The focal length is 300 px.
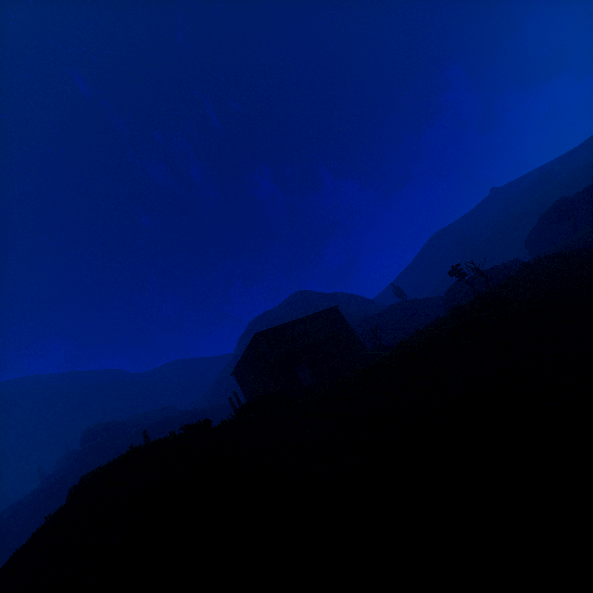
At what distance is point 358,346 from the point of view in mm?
29047

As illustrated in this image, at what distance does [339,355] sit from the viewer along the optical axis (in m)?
27.4

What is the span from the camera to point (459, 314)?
18.8 metres

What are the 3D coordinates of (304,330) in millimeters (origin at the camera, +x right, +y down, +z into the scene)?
(732, 3144, 27562)

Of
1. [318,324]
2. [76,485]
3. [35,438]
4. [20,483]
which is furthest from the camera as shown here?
[35,438]

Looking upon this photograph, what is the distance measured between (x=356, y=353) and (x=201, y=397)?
194ft

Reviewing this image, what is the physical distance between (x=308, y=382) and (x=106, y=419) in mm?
70860

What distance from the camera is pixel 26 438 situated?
239 feet

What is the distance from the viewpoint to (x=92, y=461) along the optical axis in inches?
1750

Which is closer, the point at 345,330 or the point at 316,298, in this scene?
the point at 345,330

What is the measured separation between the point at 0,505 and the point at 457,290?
3545 inches

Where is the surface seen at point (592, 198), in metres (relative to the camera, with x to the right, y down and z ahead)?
(38.22, -12.62, 38.28)

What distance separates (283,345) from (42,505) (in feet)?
145

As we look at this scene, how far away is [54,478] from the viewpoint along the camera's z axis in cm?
4572

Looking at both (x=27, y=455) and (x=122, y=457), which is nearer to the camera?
(x=122, y=457)

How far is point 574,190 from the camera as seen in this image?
55.6 metres

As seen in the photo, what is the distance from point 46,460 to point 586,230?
10195 cm

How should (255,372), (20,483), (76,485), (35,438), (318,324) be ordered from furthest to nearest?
(35,438) → (20,483) → (318,324) → (255,372) → (76,485)

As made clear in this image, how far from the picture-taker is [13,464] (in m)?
65.0

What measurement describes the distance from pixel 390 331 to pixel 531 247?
1024 inches

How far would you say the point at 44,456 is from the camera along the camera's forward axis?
216 feet

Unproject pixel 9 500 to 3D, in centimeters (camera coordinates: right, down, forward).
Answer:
(-5561, 3962, 5750)

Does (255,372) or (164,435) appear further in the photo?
(164,435)
